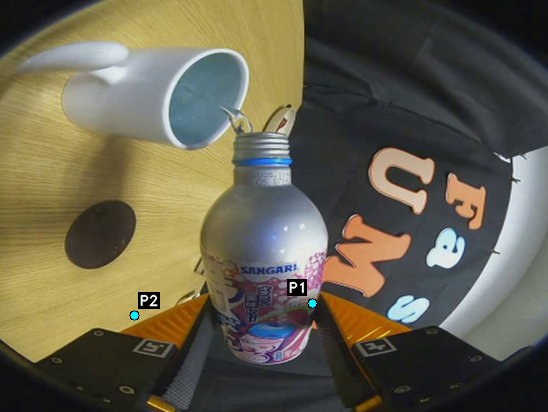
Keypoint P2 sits 33.1cm from the camera.
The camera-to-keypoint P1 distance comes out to 12.2cm.
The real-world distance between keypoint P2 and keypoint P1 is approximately 38.9cm.
